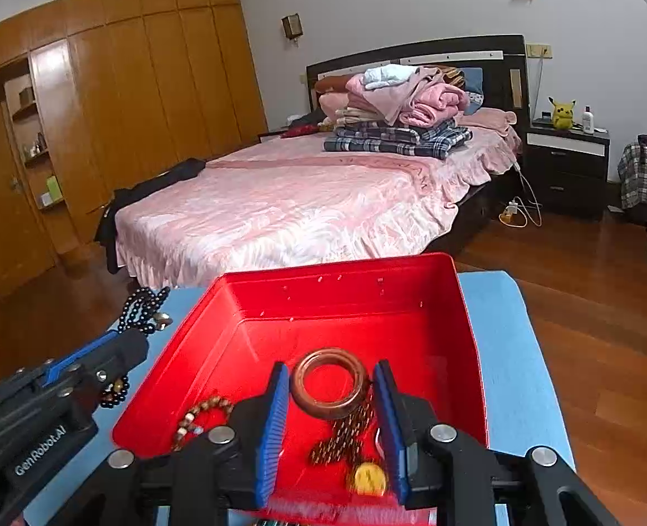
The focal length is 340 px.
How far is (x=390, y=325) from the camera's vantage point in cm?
33.5

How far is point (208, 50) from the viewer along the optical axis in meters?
2.871

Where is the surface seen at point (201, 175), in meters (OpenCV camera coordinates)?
(-0.649, -0.470, 1.704)

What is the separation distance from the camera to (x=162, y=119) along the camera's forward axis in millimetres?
2774

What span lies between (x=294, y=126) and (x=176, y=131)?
1.281m

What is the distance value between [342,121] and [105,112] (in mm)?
2339

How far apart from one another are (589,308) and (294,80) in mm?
3096

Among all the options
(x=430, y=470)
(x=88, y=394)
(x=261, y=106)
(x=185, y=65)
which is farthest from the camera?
(x=261, y=106)

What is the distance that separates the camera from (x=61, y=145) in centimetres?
214.3

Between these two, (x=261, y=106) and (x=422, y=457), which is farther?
(x=261, y=106)

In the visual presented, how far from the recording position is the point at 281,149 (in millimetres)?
1872

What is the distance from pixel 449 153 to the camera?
1.228 metres

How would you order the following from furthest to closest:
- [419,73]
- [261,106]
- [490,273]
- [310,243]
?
[261,106], [419,73], [310,243], [490,273]

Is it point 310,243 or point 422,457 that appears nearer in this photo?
point 422,457

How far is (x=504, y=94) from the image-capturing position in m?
1.723

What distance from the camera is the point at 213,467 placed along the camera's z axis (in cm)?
6.2

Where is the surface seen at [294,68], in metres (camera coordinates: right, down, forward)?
(-0.283, -1.889, 2.924)

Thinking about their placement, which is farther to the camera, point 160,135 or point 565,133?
point 160,135

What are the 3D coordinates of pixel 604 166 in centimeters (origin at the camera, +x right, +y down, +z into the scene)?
(140.4, -51.3, 123.3)

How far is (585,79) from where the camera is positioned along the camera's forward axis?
52.47 inches

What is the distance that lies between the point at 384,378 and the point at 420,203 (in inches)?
41.28

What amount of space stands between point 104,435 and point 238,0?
13.437 ft

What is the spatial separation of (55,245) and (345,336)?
3.316 metres
